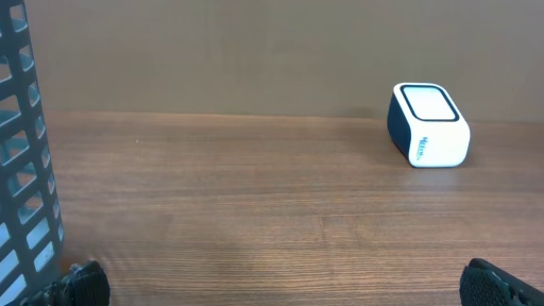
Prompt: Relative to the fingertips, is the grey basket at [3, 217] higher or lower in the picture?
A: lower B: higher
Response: B

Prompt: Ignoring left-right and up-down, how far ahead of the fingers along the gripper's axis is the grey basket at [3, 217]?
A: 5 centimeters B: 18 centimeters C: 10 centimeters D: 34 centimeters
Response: C

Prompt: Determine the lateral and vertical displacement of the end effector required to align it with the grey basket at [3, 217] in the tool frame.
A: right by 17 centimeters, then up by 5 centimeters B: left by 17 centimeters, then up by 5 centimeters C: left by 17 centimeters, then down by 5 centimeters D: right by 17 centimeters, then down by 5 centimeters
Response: C

